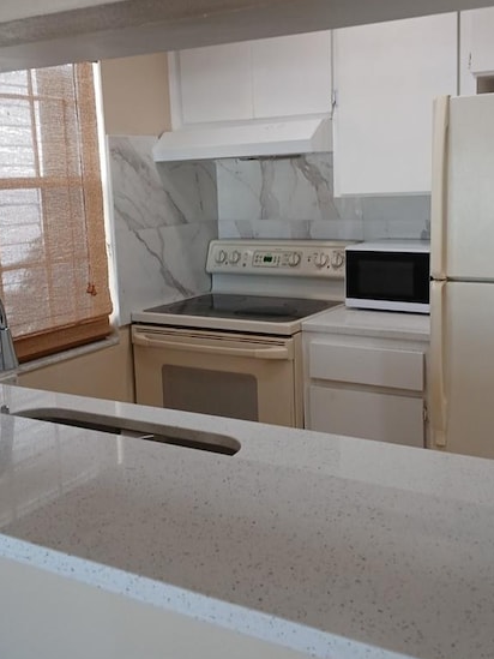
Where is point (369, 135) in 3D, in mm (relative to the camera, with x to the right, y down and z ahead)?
(473, -749, 2721)

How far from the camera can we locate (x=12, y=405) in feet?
5.34

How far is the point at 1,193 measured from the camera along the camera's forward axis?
8.07ft

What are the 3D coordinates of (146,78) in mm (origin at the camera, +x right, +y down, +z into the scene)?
(-436, -1092, 3064)

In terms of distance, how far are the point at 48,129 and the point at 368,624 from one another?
2.33 metres

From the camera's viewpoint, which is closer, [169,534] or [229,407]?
[169,534]

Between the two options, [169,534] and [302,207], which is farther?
[302,207]

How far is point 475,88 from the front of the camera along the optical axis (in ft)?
8.18

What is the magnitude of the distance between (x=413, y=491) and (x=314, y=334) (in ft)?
5.74

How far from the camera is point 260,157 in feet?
10.9

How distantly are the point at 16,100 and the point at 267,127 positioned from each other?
3.31 feet

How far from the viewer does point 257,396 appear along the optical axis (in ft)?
9.46

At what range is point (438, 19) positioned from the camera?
247cm

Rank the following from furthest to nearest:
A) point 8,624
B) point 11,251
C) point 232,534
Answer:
1. point 11,251
2. point 8,624
3. point 232,534

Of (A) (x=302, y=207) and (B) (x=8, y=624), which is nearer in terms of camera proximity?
(B) (x=8, y=624)

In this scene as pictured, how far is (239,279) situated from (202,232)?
30cm

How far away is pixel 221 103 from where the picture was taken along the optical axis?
3084 millimetres

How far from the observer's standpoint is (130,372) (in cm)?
312

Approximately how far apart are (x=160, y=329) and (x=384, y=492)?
6.87ft

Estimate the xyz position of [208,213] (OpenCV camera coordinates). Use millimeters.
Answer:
(-194, -582, 3555)

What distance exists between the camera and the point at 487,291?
211 centimetres

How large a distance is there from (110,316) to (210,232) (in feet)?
2.66

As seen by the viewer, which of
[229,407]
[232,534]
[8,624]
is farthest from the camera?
[229,407]
